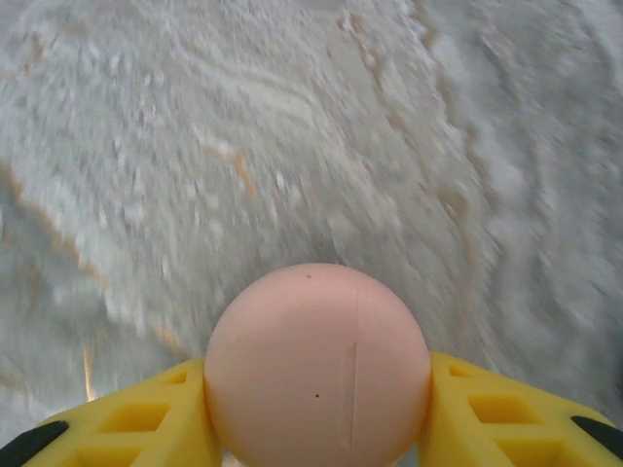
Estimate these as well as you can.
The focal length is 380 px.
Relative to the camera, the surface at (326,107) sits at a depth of 0.111 m.
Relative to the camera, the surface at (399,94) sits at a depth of 0.112 m.
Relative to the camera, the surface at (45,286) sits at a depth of 0.103 m.
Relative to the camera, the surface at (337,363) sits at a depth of 0.074 m.
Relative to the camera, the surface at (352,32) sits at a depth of 0.113 m.
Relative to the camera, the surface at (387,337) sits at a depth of 0.076 m.
